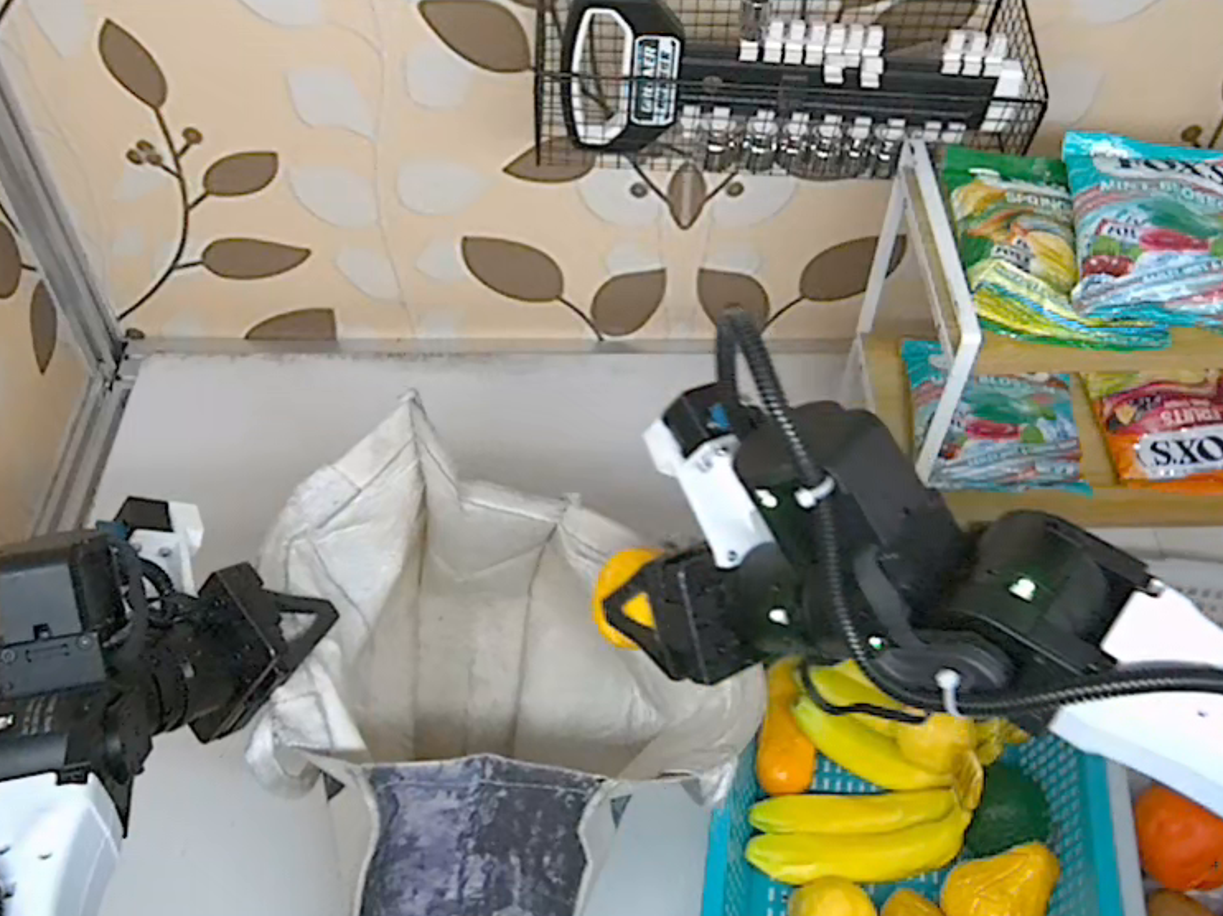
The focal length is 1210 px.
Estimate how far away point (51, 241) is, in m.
1.139
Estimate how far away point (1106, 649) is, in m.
0.476
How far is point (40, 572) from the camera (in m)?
0.600
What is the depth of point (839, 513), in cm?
51.0
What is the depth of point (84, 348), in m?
1.236
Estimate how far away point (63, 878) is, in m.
0.500
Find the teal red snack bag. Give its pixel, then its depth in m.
(1166, 236), 0.757 m
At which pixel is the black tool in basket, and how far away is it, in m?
(628, 71), 0.851 m
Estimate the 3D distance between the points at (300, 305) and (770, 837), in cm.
71.4
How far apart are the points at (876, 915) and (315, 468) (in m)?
0.488
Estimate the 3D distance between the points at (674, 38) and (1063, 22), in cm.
37.5
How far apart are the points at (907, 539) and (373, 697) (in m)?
0.529
